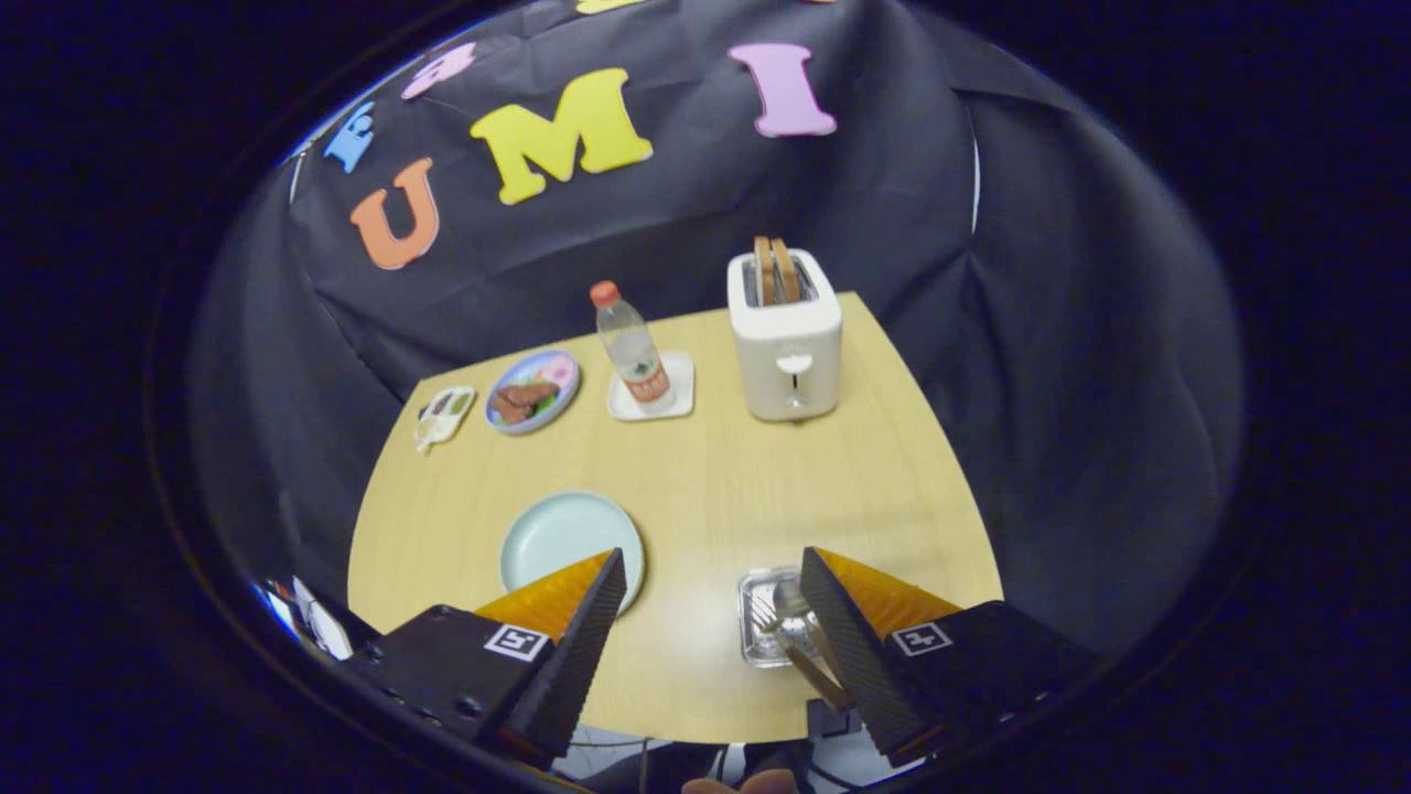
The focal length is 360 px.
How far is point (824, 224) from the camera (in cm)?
63.1
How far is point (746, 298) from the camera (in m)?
0.407
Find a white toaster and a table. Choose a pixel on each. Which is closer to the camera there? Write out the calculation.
White toaster: pixel (784, 336), depth ≈ 35.1 cm
Table: pixel (706, 474), depth ≈ 43.8 cm
Depths: 35.1 < 43.8
Closer: white toaster
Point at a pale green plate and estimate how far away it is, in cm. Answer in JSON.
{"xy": [557, 532], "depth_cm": 40.4}
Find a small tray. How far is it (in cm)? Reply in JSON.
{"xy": [443, 417], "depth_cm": 59.1}
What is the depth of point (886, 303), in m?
0.764
